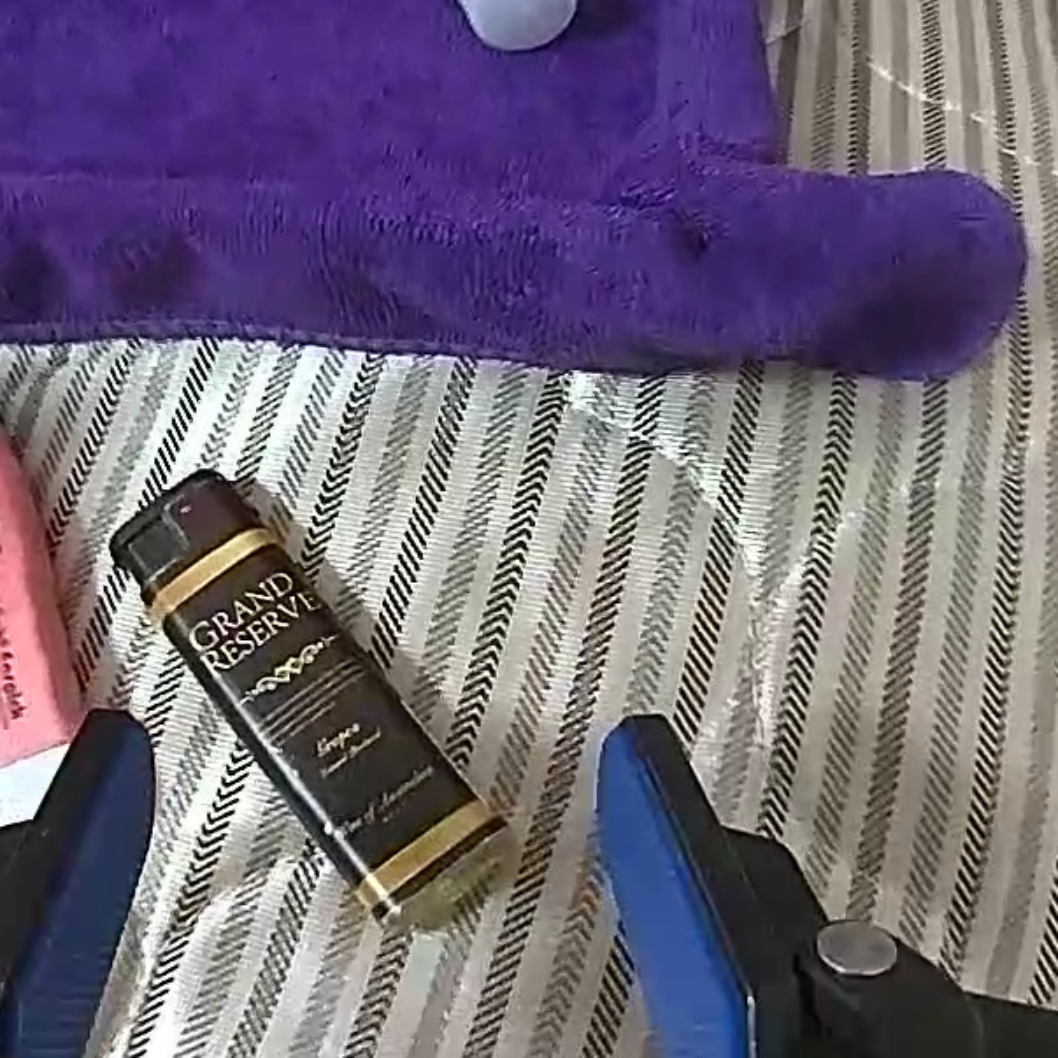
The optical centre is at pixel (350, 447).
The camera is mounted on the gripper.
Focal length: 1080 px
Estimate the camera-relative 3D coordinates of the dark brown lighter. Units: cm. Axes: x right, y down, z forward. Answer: (-0.3, 4.3, 14.8)
